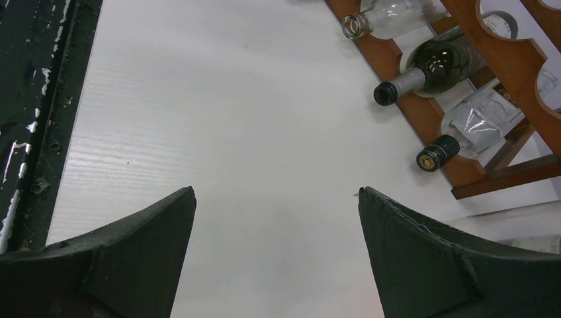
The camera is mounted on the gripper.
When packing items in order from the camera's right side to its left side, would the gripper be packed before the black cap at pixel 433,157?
no
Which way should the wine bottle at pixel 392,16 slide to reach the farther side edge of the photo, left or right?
left
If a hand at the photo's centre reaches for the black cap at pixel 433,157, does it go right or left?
right
